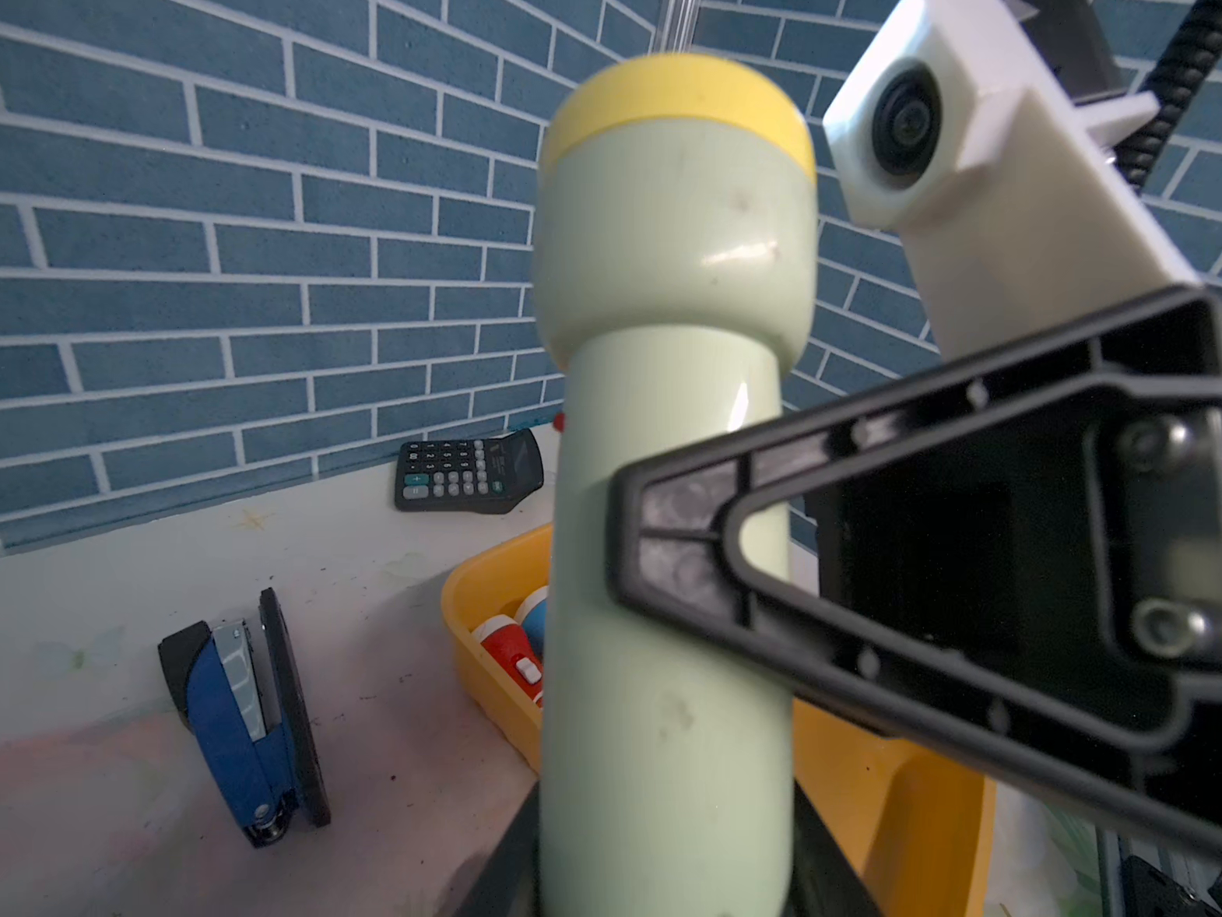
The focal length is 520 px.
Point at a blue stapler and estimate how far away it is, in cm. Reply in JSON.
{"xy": [241, 711], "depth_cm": 29.0}
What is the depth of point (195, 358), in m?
0.415
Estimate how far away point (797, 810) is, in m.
0.081
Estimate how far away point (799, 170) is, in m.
0.082
